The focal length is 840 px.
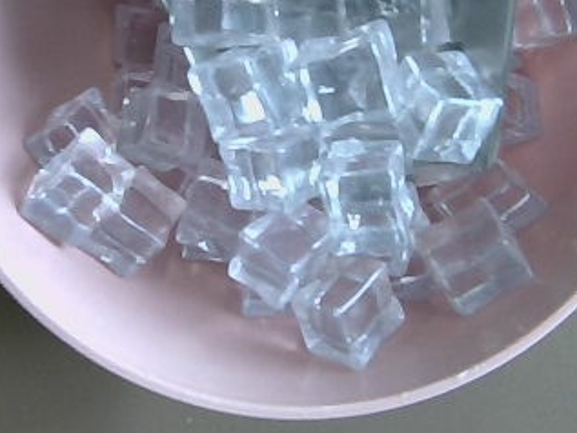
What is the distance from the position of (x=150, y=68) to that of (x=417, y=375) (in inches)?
5.11

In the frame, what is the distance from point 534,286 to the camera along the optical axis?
23.7cm

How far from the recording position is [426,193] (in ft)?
0.823

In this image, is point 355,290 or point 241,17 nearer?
point 241,17

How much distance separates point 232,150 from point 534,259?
9.1 centimetres

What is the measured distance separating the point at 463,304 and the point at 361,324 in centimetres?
3.0

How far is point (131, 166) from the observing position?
24.9 centimetres

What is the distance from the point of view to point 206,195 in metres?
0.251

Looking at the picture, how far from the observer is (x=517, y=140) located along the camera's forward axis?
27.3cm

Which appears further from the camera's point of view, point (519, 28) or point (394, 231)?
point (519, 28)

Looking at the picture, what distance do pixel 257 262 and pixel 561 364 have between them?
0.154 metres

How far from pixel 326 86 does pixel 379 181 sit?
0.096ft

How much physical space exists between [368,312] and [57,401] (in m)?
0.142

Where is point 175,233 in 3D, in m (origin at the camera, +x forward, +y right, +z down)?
(0.284, -0.038, 0.006)

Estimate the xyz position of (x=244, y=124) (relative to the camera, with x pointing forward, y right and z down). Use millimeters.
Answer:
(225, -12, -25)

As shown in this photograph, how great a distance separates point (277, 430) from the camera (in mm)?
331

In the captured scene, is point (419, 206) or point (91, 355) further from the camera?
point (419, 206)

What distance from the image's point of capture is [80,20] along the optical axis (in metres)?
0.277

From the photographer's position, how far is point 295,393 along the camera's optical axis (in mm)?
232

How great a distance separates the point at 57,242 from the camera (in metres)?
0.246

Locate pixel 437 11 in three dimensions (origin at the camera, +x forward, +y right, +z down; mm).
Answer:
(222, 40, -54)
